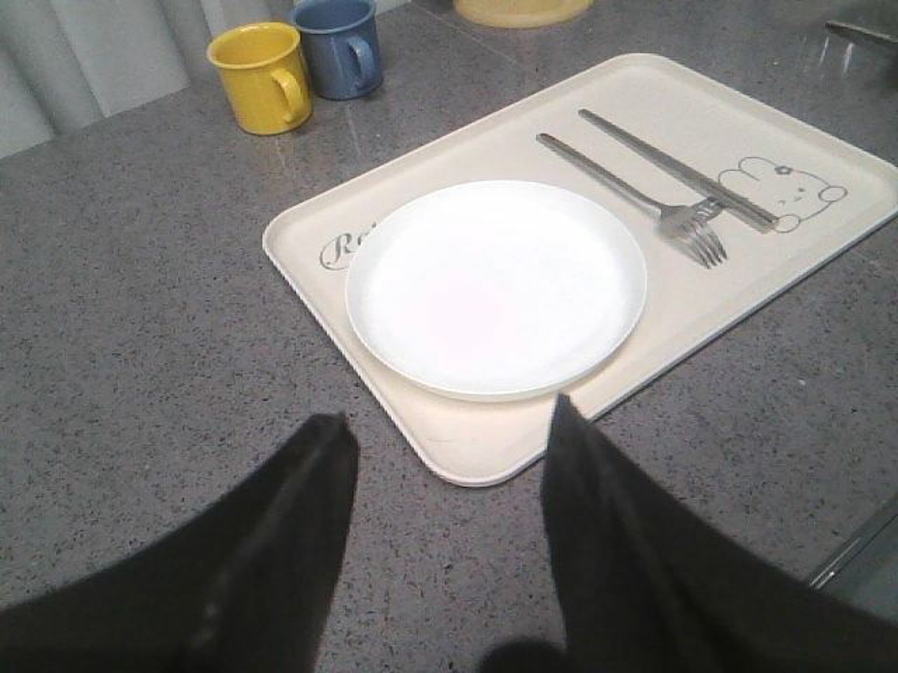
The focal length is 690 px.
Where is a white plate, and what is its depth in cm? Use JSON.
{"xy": [494, 288], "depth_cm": 43.3}
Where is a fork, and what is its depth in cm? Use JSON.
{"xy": [684, 225], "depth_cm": 46.1}
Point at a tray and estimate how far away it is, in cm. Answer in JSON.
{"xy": [834, 192], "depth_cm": 46.8}
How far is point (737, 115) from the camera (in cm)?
54.1
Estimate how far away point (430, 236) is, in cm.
47.0
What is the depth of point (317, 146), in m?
0.575
